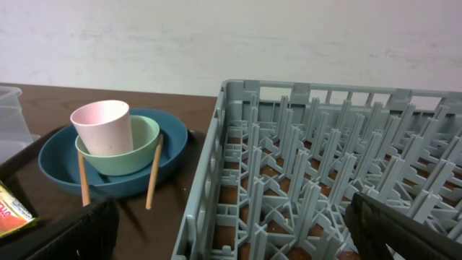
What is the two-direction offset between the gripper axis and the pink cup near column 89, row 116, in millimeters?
Move the gripper 203 mm left and 52 mm down.
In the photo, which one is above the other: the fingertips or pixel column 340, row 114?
In the photo, pixel column 340, row 114 is above the fingertips.
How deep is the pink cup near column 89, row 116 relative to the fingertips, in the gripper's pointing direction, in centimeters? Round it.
I'd say 24 cm.
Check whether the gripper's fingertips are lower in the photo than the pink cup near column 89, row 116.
Yes.
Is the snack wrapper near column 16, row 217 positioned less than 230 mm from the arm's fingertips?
no
